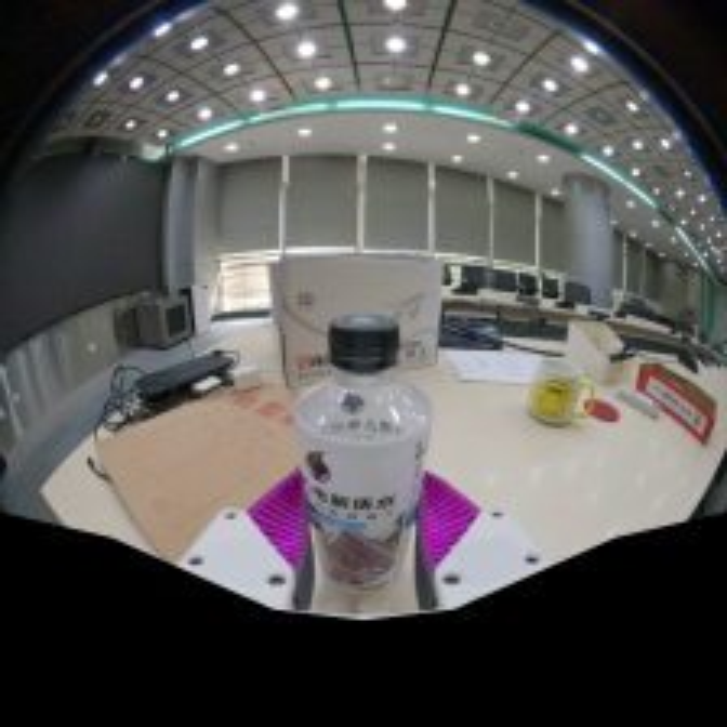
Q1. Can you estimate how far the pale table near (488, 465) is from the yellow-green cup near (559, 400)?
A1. 16.9 cm

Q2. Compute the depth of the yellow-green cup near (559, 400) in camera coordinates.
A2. 35.1 cm

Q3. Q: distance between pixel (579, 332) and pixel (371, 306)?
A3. 55.3 cm

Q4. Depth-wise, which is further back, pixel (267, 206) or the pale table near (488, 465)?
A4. Pixel (267, 206)

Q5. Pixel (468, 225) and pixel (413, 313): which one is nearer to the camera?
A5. Pixel (413, 313)

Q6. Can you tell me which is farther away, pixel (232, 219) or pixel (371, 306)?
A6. Pixel (232, 219)

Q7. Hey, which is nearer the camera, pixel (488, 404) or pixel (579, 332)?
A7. Pixel (488, 404)

